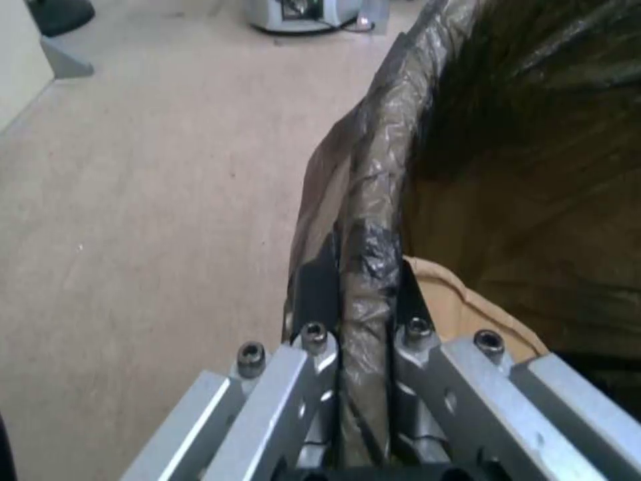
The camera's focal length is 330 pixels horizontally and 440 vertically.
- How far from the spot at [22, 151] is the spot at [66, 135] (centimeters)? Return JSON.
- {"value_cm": 11.3}
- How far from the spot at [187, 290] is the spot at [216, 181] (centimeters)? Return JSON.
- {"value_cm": 27.3}
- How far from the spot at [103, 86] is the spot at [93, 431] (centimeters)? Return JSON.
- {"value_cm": 100.3}
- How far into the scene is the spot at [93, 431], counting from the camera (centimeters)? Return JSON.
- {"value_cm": 50.9}
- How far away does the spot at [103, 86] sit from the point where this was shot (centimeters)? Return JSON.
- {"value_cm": 115.5}
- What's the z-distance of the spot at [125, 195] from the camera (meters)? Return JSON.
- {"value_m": 0.826}
